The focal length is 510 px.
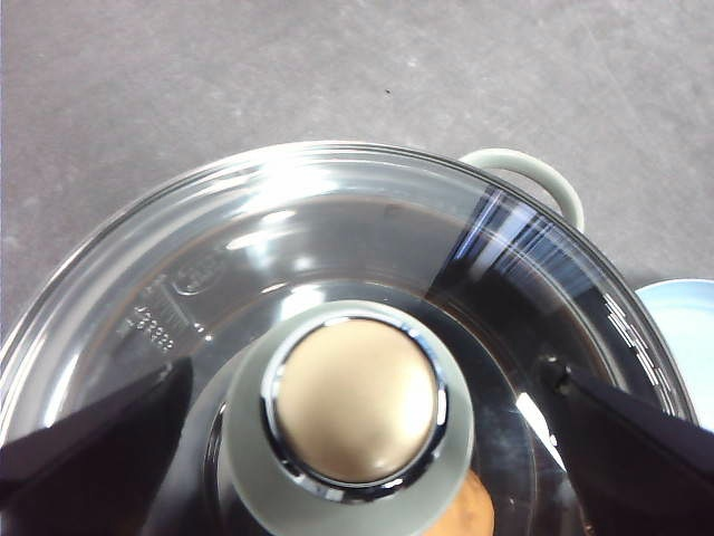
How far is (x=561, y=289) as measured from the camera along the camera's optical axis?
8.45 inches

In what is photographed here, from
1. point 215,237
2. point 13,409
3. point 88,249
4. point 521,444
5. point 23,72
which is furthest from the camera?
point 23,72

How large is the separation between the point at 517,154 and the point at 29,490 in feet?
0.774

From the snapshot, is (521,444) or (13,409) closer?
(13,409)

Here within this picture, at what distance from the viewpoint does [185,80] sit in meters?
0.414

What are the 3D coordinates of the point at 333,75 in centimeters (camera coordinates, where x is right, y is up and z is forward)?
(-2.7, 16.3, 42.7)

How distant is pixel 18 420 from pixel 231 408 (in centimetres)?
8.5

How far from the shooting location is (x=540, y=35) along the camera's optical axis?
1.543 ft

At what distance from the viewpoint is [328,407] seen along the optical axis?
0.123 meters

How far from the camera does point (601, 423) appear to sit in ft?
0.338

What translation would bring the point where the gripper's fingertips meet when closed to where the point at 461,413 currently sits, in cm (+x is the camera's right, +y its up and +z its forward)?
(2.7, -1.4, 1.0)

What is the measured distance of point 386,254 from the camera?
0.800 feet

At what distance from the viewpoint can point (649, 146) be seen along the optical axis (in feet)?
1.375

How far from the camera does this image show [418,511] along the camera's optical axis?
0.136 m

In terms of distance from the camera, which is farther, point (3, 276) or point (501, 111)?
point (501, 111)

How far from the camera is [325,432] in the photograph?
120 mm

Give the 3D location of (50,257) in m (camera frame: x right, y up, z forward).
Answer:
(-0.213, 0.008, 0.345)

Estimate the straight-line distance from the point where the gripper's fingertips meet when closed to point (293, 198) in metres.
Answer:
0.111

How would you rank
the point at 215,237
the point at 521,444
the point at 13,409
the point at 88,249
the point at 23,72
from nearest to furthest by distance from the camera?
the point at 13,409 → the point at 88,249 → the point at 215,237 → the point at 521,444 → the point at 23,72

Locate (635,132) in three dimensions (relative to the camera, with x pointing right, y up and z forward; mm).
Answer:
(225, 114, 425)

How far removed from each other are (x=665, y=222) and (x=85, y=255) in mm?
388

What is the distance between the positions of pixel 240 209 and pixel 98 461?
0.140 m

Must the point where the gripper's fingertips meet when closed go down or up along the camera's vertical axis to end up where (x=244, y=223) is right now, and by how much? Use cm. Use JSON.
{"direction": "up", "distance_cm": 4.6}

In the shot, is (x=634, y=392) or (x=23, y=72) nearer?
(x=634, y=392)

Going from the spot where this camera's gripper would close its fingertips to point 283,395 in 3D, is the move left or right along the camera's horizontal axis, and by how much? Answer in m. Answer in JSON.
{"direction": "left", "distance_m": 0.020}

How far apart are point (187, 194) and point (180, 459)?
0.410ft

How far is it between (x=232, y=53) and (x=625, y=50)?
354 millimetres
